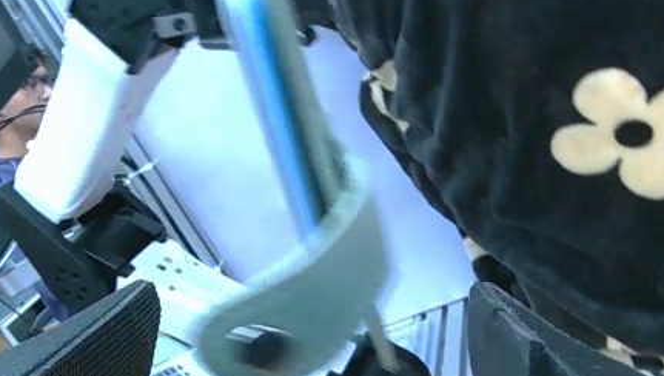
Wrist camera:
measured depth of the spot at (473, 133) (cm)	54.7
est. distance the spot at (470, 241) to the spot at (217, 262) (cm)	35.1
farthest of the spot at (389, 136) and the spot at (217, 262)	spot at (217, 262)
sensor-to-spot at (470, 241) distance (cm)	68.4
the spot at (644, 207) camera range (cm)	48.4
